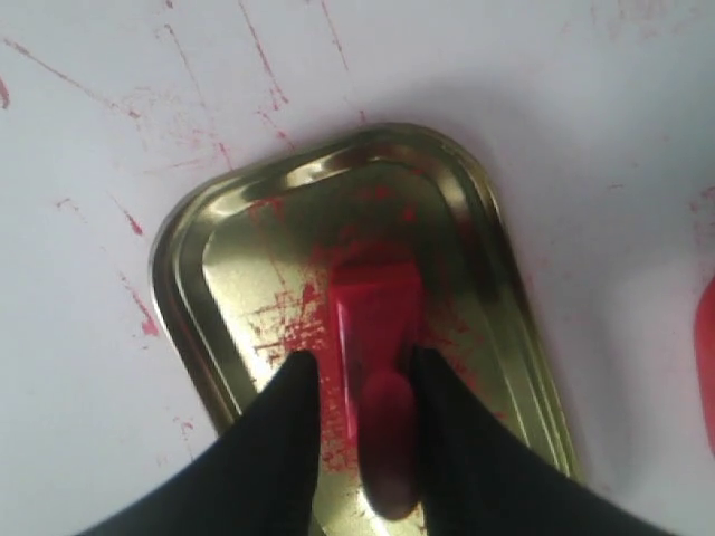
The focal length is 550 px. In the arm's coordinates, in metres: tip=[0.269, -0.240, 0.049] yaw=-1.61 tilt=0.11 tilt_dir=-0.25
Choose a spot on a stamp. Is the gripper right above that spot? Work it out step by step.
Stamp: at (374, 307)
Where the gripper would land: (363, 389)
Offset right in the picture ≈ 0.002 m
Offset up in the picture ≈ 0.016 m
Picture right, in the arm's axes = (cos(yaw), sin(yaw)) = (cos(-1.61), sin(-1.61)) = (-0.039, -0.999)
Picture up, in the arm's axes = (-sin(yaw), cos(yaw)) = (0.999, -0.039)
Move = offset right × picture right + offset up × picture up = 0.002 × (-0.039, -0.999) + 0.016 × (0.999, -0.039) = (0.016, -0.003) m
Goal = tip + move = (0.269, -0.240) + (0.016, -0.003) = (0.285, -0.243) m
Length of the move = √(0.016² + (-0.003)²) = 0.016 m
Lined up (within 0.02 m)? 0.016 < 0.02, so yes
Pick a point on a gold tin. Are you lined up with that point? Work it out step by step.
Gold tin: at (179, 279)
Where the gripper would land: (363, 389)
Offset right in the picture ≈ -0.046 m
Offset up in the picture ≈ 0.016 m
Picture right, in the arm's axes = (cos(yaw), sin(yaw)) = (cos(-1.61), sin(-1.61)) = (-0.039, -0.999)
Picture up, in the arm's axes = (-sin(yaw), cos(yaw)) = (0.999, -0.039)
Move = offset right × picture right + offset up × picture up = -0.046 × (-0.039, -0.999) + 0.016 × (0.999, -0.039) = (0.018, 0.045) m
Goal = tip + move = (0.269, -0.240) + (0.018, 0.045) = (0.287, -0.195) m
Length of the move = √(0.018² + 0.045²) = 0.048 m
Lined up (within 0.02 m)? 0.048 ≥ 0.02, so no
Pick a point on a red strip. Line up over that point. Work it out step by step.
Red strip: at (707, 346)
Where the gripper would land: (363, 389)
Offset right in the picture ≈ 0.087 m
Offset up in the picture ≈ 0.000 m
Picture right, in the arm's axes = (cos(yaw), sin(yaw)) = (cos(-1.61), sin(-1.61)) = (-0.039, -0.999)
Picture up, in the arm's axes = (-sin(yaw), cos(yaw)) = (0.999, -0.039)
Move = offset right × picture right + offset up × picture up = 0.087 × (-0.039, -0.999) + 0.000 × (0.999, -0.039) = (-0.003, -0.087) m
Goal = tip + move = (0.269, -0.240) + (-0.003, -0.087) = (0.266, -0.327) m
Length of the move = √((-0.003)² + (-0.087)²) = 0.087 m
Lined up to begin with (within 0.02 m)? 0.087 ≥ 0.02, so no
